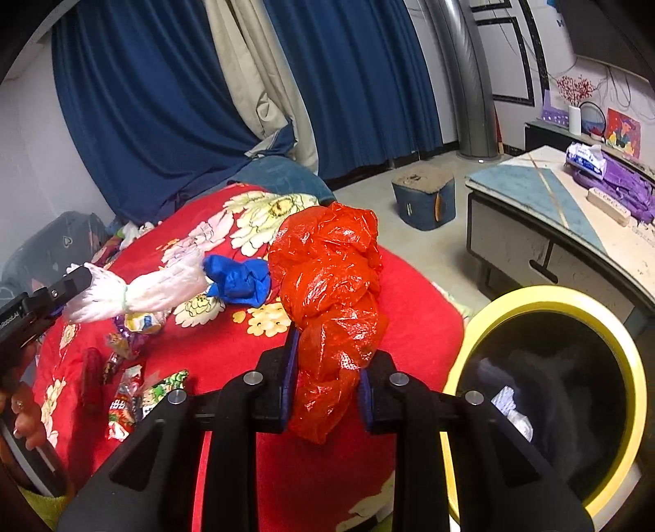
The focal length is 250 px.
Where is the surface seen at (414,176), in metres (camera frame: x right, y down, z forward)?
(0.462, -0.483, 1.189)

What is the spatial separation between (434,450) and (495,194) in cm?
70.9

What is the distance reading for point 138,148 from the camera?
1.13 m

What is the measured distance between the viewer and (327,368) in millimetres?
87

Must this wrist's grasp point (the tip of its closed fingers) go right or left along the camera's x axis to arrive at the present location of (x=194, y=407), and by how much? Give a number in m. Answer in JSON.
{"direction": "left", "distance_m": 0.043}

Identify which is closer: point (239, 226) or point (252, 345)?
point (252, 345)

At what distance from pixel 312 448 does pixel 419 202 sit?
1.19 m

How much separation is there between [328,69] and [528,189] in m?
1.53

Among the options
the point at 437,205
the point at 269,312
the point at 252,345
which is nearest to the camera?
the point at 252,345

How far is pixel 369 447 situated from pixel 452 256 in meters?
1.06

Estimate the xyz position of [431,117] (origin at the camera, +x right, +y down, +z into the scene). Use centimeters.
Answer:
(89.9, -128.2, 171.2)

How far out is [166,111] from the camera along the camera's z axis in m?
1.15

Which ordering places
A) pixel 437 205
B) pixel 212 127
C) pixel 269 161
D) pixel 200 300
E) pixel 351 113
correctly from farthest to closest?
1. pixel 351 113
2. pixel 212 127
3. pixel 269 161
4. pixel 437 205
5. pixel 200 300

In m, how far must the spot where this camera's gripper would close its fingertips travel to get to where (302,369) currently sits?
0.04

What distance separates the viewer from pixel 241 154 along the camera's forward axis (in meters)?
1.48

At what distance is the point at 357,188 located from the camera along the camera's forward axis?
184.4 cm

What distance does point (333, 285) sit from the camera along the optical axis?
4.20 inches

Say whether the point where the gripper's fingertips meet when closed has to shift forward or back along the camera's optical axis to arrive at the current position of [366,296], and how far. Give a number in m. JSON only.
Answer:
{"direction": "back", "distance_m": 0.022}

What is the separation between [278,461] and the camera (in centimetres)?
11.9

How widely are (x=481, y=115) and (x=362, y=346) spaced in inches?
90.42

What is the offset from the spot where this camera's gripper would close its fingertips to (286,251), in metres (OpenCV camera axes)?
(-0.022, -0.046, 0.005)

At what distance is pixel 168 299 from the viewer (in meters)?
0.15

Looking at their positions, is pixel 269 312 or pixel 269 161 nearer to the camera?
pixel 269 312

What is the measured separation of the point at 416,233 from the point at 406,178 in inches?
11.30

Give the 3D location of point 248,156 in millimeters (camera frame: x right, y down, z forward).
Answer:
(-496, -720, 1445)

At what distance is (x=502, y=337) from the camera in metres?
0.22

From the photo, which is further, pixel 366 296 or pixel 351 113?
pixel 351 113
